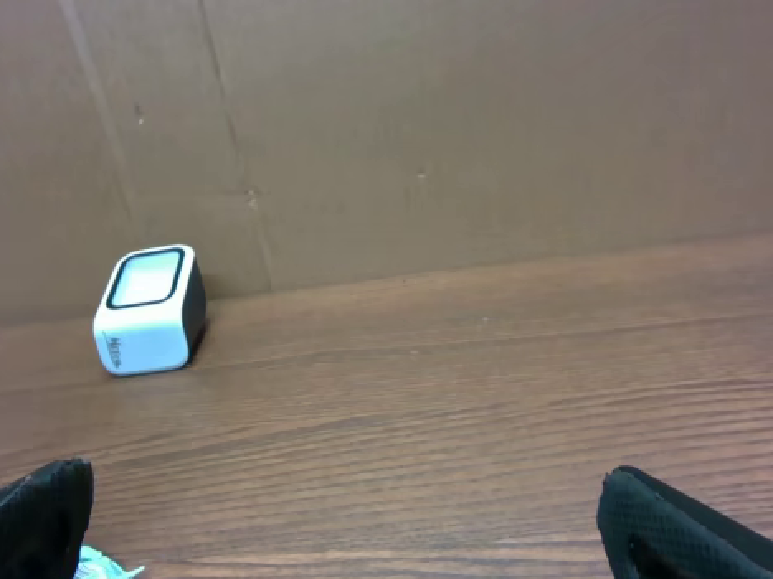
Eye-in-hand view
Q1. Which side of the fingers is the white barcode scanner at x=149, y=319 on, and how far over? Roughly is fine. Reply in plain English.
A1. Maybe 187mm to the left.

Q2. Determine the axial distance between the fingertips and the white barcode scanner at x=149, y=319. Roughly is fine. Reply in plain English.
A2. That'd be 376mm.

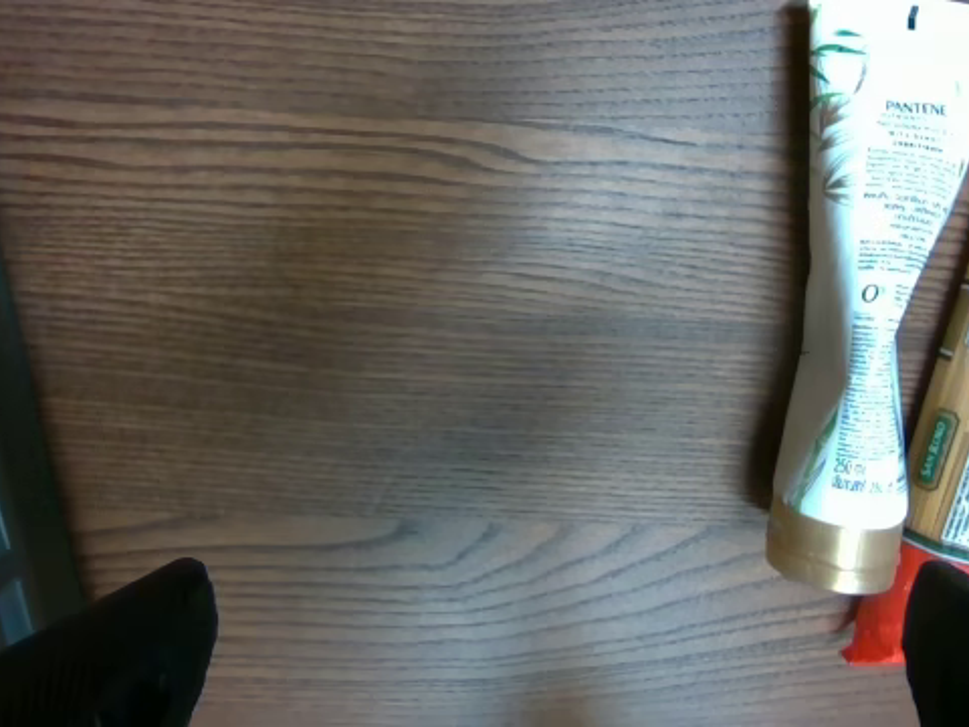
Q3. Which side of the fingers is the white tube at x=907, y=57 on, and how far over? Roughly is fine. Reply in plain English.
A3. Maybe 123mm to the right.

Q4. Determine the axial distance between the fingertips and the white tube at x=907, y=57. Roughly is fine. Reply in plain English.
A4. That'd be 177mm.

